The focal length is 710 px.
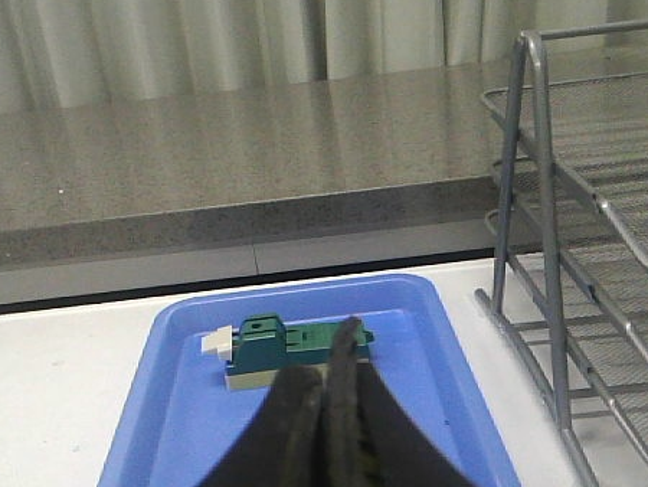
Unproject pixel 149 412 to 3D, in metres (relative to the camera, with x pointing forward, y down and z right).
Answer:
(0.534, 0.127, -0.131)

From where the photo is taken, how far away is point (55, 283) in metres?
0.747

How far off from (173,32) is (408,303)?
0.723 metres

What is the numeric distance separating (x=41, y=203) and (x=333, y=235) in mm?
323

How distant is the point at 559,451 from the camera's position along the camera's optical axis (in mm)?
483

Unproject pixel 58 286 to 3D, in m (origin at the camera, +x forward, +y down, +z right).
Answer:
(0.749, 0.045, -0.279)

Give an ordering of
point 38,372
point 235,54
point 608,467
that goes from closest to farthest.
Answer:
1. point 608,467
2. point 38,372
3. point 235,54

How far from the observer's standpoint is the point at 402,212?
0.728 metres

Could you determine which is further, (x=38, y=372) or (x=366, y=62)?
(x=366, y=62)

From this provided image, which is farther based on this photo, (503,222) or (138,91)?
(138,91)

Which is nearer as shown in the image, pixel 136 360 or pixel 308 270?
pixel 136 360

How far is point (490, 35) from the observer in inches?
46.05

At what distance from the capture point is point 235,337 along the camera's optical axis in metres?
0.579

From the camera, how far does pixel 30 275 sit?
2.432ft

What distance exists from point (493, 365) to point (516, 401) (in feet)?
0.160

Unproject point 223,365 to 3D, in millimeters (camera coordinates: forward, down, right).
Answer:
(611, 105, -86)

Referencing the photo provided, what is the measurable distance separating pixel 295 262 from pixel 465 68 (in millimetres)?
576

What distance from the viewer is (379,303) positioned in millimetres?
669

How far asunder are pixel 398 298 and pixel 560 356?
0.214 meters

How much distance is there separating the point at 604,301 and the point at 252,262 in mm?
418

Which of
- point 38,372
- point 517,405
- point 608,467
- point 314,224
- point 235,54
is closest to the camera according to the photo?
point 608,467

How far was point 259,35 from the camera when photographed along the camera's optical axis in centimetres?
116.9

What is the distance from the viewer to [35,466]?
20.62 inches
